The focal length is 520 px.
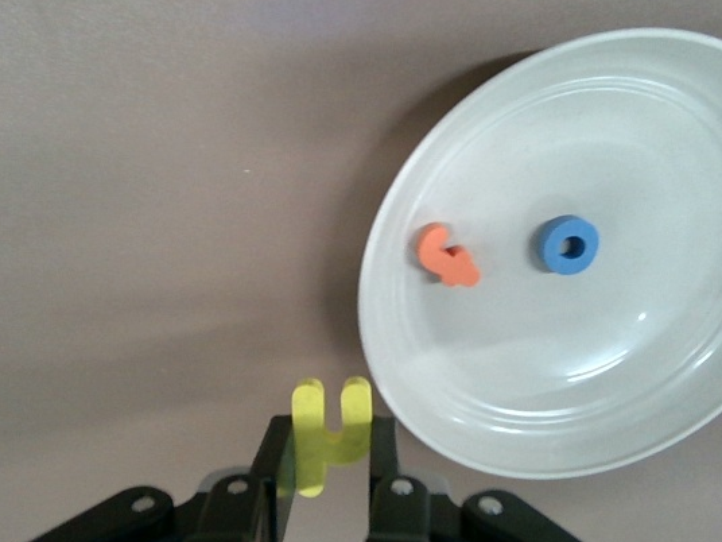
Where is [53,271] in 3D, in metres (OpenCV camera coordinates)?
(-0.124, 0.000, 0.211)

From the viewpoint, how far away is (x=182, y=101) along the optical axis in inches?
7.48

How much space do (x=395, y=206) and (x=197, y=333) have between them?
10.5 cm

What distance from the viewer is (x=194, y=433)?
0.816 feet

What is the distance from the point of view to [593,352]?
0.813 feet

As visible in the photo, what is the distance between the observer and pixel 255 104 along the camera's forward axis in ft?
0.632

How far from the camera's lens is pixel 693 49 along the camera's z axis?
179mm

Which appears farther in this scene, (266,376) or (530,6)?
(266,376)

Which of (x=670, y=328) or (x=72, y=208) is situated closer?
(x=72, y=208)

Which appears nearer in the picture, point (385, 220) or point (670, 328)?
point (385, 220)

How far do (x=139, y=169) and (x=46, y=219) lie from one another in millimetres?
42

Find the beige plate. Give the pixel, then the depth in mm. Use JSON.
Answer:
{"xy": [663, 379], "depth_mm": 251}

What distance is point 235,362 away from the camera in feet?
0.772

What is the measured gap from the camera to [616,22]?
194 mm

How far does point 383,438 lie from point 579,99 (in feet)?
0.478

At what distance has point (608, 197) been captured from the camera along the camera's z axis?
21.7cm

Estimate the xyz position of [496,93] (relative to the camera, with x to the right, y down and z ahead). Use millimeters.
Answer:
(47, -62, 179)

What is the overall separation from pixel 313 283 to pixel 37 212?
110 millimetres
